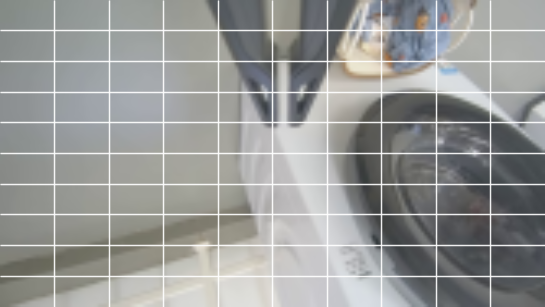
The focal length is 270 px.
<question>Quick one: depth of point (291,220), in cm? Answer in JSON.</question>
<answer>{"estimate_cm": 45.4}</answer>
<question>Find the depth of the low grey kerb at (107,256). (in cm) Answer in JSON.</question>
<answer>{"estimate_cm": 95.1}</answer>
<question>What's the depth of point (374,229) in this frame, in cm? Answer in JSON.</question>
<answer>{"estimate_cm": 32.6}</answer>
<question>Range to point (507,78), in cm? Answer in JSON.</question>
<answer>{"estimate_cm": 108.2}</answer>
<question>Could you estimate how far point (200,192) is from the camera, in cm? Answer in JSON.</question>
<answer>{"estimate_cm": 95.3}</answer>
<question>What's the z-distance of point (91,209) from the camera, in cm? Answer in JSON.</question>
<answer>{"estimate_cm": 82.3}</answer>
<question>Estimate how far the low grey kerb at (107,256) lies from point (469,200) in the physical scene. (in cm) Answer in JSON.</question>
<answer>{"estimate_cm": 110.6}</answer>
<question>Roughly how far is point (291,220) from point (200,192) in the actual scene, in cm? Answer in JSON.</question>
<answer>{"estimate_cm": 57.5}</answer>
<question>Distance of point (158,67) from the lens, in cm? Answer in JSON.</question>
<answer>{"estimate_cm": 55.0}</answer>
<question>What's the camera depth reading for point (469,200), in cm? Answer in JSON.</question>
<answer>{"estimate_cm": 48.6}</answer>
